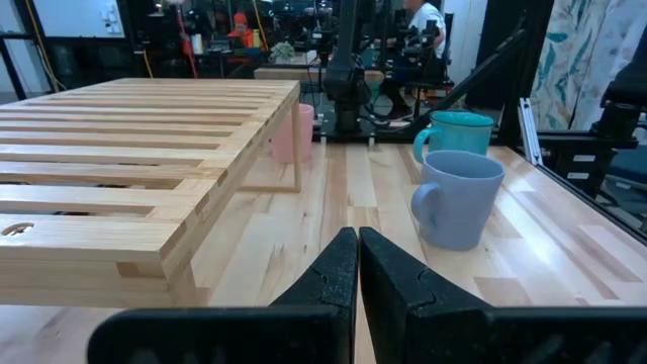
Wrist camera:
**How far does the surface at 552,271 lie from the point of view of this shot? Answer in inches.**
Approximately 15.0 inches.

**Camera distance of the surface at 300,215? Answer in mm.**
The depth is 485 millimeters.

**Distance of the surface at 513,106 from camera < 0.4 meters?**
no

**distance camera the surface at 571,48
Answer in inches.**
I'd say 134.2 inches.

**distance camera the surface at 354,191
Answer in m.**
It's 0.560 meters away.

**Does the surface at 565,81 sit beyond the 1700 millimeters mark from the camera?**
yes

